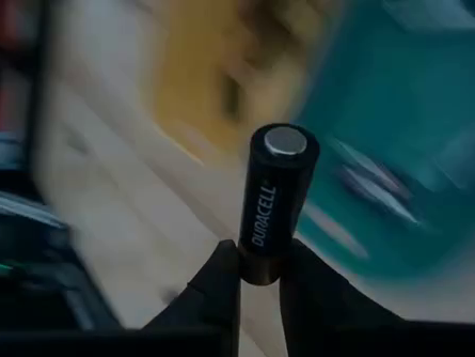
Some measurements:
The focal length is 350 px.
**What is the distance between the camera and the black Duracell battery located at <273, 201>? Tell me briefly.**
I'd estimate 7.6 cm.

**I'm about to grab the black Duracell battery located at <273, 201>. How wide is it? Tell me briefly.**
My estimate is 1.3 cm.

